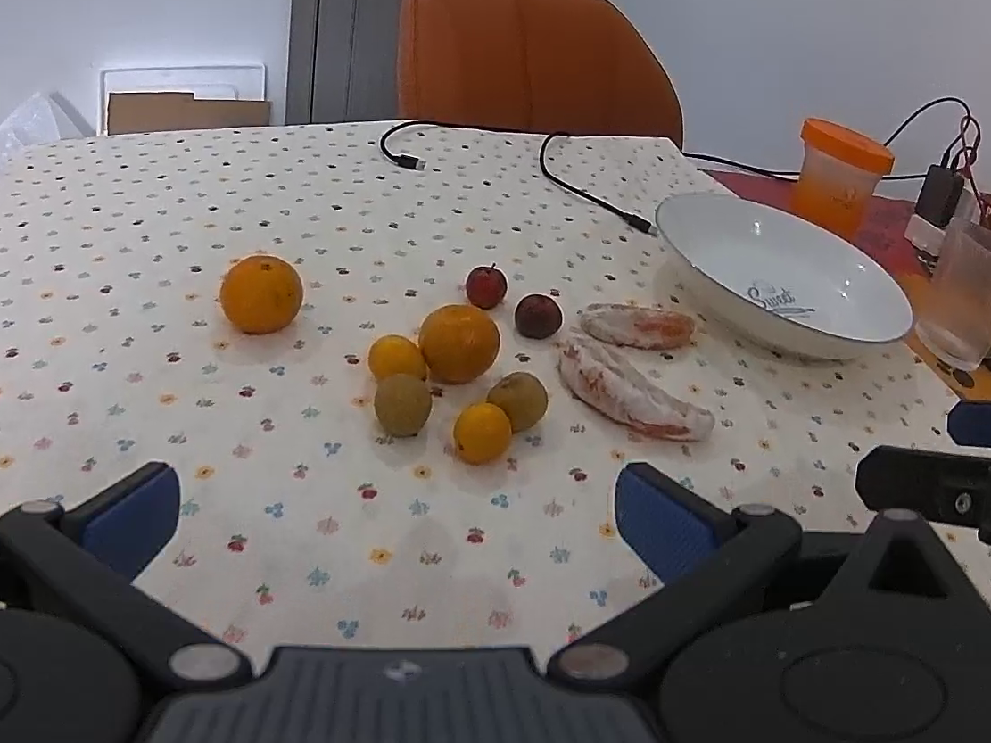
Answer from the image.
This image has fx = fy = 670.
Sorting objects by depth in ascending order, with depth measured from the camera, which comes last, the orange-lidded jar near column 846, row 164 or the small yellow fruit near column 484, row 430?
the orange-lidded jar

If the camera panned left, would the white bowl near column 796, row 289's distance from the centre of the view grow?
yes

If the robot finishes with the orange-lidded jar near column 846, row 164 and moves on to the small yellow fruit near column 484, row 430, is its sideways motion in the image to the right or left?
left

Suppose the image is rotated 180 degrees. Which of the small yellow fruit near column 484, row 430 or the orange-lidded jar near column 846, row 164 would end up nearer the top edge?
the small yellow fruit

Which of the small yellow fruit near column 484, row 430 or the orange-lidded jar near column 846, row 164 would a right-to-left scan of the image pass over second?
the small yellow fruit

